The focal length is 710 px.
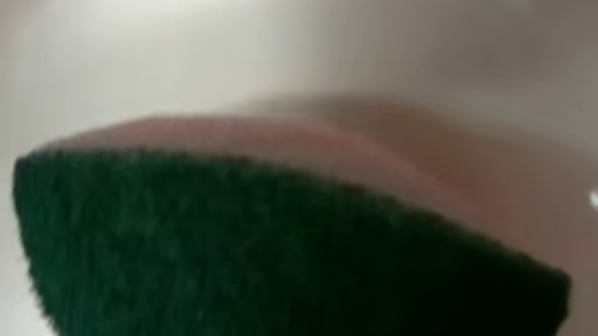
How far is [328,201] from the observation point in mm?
69

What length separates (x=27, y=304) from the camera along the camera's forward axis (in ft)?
0.480

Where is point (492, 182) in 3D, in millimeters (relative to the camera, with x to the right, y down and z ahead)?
(31, 3, 119)

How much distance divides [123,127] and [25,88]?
0.197 ft

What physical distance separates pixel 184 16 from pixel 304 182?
69 mm

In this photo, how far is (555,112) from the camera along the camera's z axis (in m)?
0.116

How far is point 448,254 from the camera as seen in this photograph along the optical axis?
7.1 cm

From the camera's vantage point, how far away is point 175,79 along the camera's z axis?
13.1cm

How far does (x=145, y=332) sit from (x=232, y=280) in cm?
1.1

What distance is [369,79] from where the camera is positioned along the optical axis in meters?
0.124

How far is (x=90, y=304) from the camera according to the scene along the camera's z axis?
0.073m

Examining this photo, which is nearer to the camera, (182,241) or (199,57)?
(182,241)

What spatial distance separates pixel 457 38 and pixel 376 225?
6.0 cm

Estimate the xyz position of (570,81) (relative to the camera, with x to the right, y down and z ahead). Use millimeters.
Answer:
(42, -13, 115)

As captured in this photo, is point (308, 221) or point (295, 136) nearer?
point (308, 221)

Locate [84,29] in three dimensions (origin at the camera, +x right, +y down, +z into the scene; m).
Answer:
(-0.041, -0.026, 0.133)

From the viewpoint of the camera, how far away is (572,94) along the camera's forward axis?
0.378ft

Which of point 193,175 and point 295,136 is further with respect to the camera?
point 295,136

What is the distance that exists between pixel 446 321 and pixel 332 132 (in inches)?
2.24

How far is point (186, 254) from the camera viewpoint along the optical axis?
0.069 m
